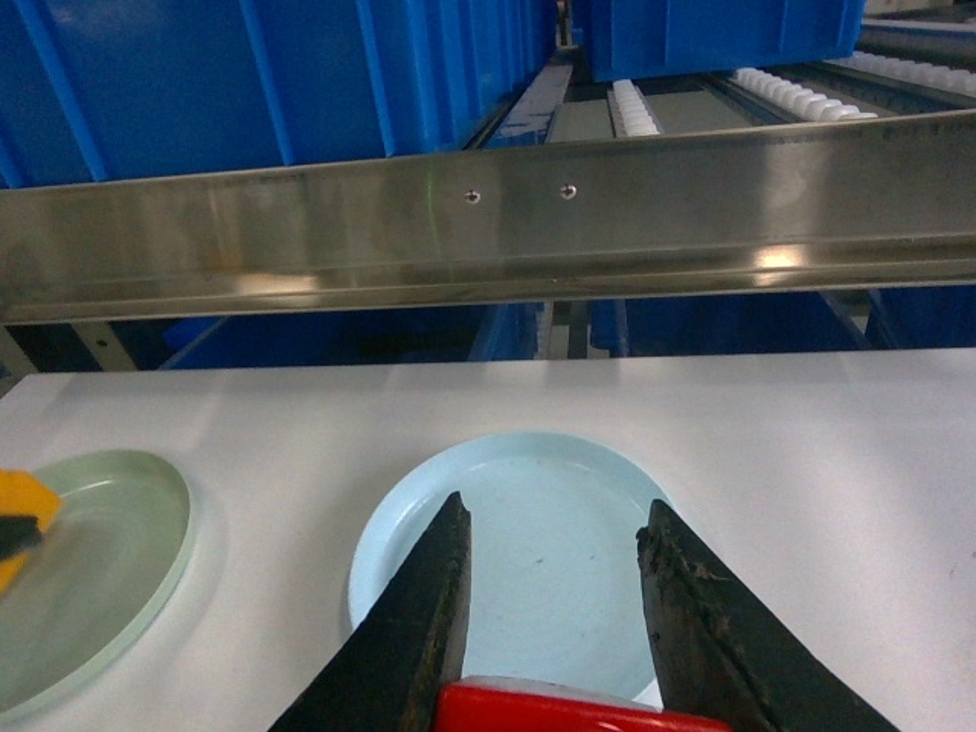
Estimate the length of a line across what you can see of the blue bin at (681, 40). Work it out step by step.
True size ≈ 32.7 cm
Opposite edges: (586, 40), (856, 40)
Apparent size = 856 - 586 = 270 px
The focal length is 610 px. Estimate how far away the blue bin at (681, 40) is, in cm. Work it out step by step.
Distance = focal length * true size / apparent size = 610 * 32.7 / 270 = 73.9 cm
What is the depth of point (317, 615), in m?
0.337
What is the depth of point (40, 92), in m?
0.372
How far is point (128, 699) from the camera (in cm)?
31.3
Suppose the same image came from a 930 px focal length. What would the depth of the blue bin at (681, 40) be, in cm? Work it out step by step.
Distance = focal length * true size / apparent size = 930 * 32.7 / 270 = 112.6 cm
